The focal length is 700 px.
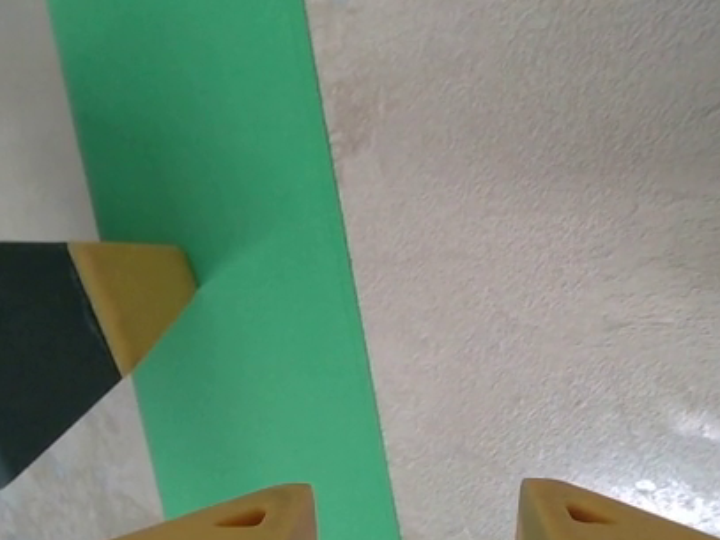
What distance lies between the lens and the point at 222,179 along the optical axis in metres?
0.206

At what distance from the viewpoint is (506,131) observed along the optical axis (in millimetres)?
135

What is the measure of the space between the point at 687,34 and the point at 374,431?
121 mm

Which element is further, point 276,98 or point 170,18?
point 170,18

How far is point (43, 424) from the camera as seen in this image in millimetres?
172

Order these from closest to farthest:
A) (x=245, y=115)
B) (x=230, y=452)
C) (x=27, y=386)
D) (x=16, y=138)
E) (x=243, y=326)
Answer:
(x=27, y=386) < (x=245, y=115) < (x=243, y=326) < (x=230, y=452) < (x=16, y=138)

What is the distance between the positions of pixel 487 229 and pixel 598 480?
56 mm

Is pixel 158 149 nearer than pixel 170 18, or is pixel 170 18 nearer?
pixel 170 18

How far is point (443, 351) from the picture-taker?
160 mm

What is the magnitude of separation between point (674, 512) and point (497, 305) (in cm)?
5.2

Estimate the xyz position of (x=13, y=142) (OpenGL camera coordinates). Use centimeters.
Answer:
(-14.8, 5.5, -30.8)

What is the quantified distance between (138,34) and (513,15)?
0.448 feet

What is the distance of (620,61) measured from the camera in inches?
4.56

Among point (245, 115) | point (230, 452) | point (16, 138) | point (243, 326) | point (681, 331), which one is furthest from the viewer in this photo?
point (16, 138)

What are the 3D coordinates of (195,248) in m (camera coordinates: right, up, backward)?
(-0.052, 0.007, -0.225)

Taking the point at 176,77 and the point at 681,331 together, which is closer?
the point at 681,331

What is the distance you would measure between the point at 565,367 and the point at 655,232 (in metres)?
0.034

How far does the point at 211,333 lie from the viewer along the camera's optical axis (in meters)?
0.230

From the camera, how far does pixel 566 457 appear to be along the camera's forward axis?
142 millimetres

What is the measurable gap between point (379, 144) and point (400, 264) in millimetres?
28

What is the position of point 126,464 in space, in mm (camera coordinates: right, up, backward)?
(-98, -82, -301)

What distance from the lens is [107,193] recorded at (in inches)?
10.16

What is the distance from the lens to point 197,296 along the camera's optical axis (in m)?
0.231
